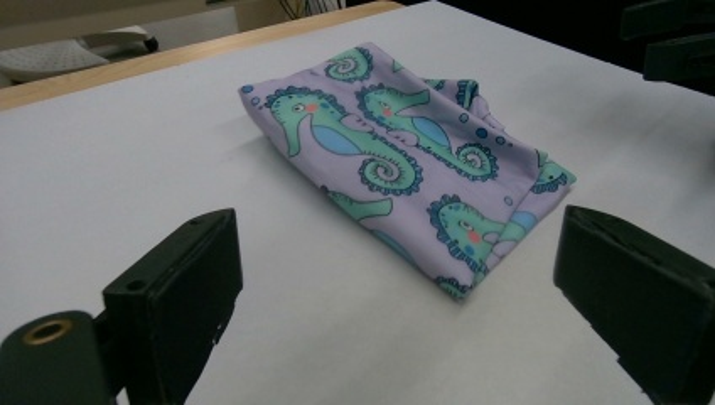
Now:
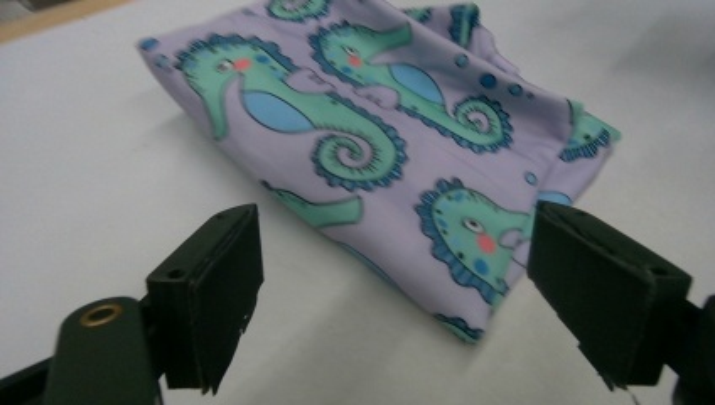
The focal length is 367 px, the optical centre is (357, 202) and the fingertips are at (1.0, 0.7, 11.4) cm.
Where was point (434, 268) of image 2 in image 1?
[438, 247]
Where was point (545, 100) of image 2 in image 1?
[520, 149]
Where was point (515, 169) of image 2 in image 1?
[497, 194]
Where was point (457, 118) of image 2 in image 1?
[459, 157]
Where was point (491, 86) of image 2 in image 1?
[483, 137]
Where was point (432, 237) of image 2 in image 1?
[438, 228]
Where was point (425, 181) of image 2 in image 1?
[434, 195]
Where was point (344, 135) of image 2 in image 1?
[381, 160]
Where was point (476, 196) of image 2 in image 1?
[469, 208]
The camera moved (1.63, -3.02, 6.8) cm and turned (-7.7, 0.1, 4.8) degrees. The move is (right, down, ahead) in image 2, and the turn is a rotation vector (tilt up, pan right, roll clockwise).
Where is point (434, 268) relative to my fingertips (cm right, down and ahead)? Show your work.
In image 1: (438, 247)
Lens distortion: small
Without the rotation = (438, 247) rotated by (7.7, -0.1, -4.8) degrees = (438, 191)
Shift in y = 191 - 268 = -77 px
Pixels from centre = 191 - 202 = -11 px
Depth = (focal length × move down - pixels from centre × move ahead) / shift = (367 × (-3.02) - (-11) × 6.8) / (-77) = (-1108.34 - (-74.8)) / (-77) = -1033.54 / (-77) = 13.4 cm
Right of the camera = (x - centre x) × depth / focal length = (434 - 357) × 13.4 / 367 = 2.8 cm
Down from the camera = (y - centre y) × depth / focal length = (268 - 202) × 13.4 / 367 = 2.4 cm
Offset = (right, down, depth) - fingertips = (2.8, 2.4, 13.4) - (1.0, 0.7, 11.4) = (1.8, 1.7, 2.0) cm
Is that point where the fingertips would close? no
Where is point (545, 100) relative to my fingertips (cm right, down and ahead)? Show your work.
In image 1: (520, 149)
Lens distortion: small
Without the rotation = (520, 149) rotated by (7.7, -0.1, -4.8) degrees = (517, 83)
Shift in x = 517 - 545 = -28 px
Pixels from centre = 517 - 357 = 160 px
Depth = (focal length × move right - pixels from centre × move ahead) / shift = (367 × 1.63 - 160 × 6.8) / (-28) = (598.21 - 1088) / (-28) = -489.79 / (-28) = 17.5 cm
Right of the camera = (x - centre x) × depth / focal length = (545 - 357) × 17.5 / 367 = 9.0 cm
Down from the camera = (y - centre y) × depth / focal length = (100 - 202) × 17.5 / 367 = -4.9 cm
Offset = (right, down, depth) - fingertips = (9.0, -4.9, 17.5) - (1.0, 0.7, 11.4) = (8.0, -5.6, 6.1) cm
Is that point where the fingertips would close? no
